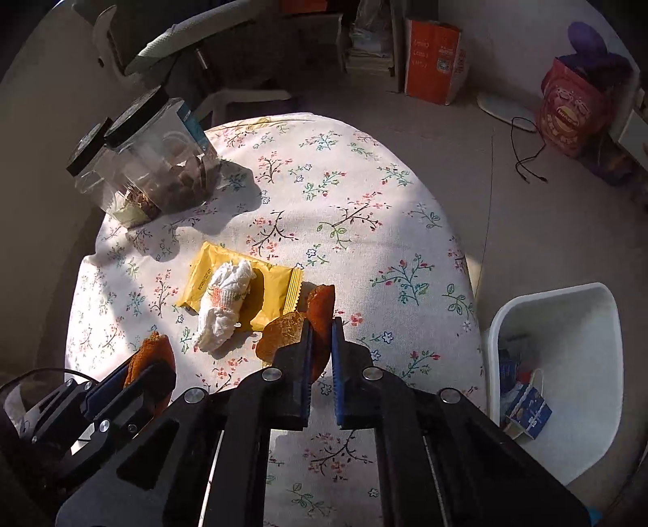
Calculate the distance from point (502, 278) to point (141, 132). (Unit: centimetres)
approx. 65.7 cm
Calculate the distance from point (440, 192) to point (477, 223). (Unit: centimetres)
approx. 12.3 cm
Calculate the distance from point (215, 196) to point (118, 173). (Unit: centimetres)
approx. 14.8 cm
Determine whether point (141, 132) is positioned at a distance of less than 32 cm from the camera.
yes
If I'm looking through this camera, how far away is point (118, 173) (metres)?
approx. 0.225 m
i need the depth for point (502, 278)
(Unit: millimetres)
approx. 440 mm
